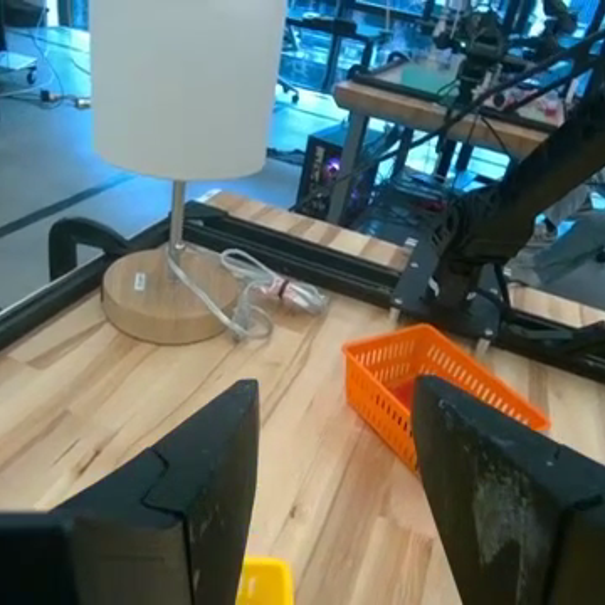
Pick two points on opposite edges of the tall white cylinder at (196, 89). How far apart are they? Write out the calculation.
Real span ≈ 14.7 cm
Opposite edges: (93, 89), (273, 89)
Apparent span = 273 - 93 = 180 px
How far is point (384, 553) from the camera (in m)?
0.384
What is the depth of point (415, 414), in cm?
10.4
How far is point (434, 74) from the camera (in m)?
2.087
